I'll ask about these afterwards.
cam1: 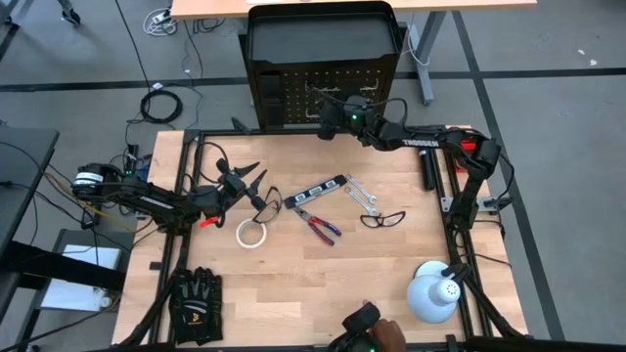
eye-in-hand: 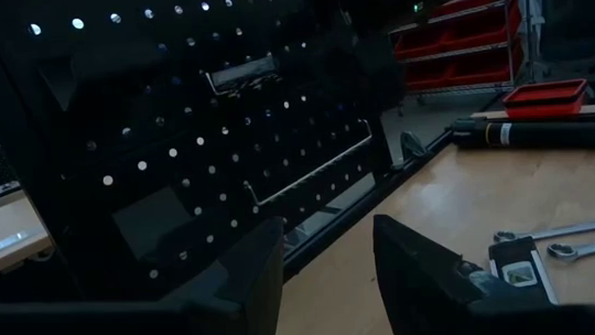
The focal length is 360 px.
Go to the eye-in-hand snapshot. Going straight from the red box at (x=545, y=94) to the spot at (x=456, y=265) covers 72.2 centimetres.
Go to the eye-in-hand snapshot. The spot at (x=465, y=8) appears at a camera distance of 287.1 centimetres.
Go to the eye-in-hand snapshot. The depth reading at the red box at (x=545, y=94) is 64.1 centimetres.
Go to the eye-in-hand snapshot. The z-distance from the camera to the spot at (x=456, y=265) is 7.3 centimetres.
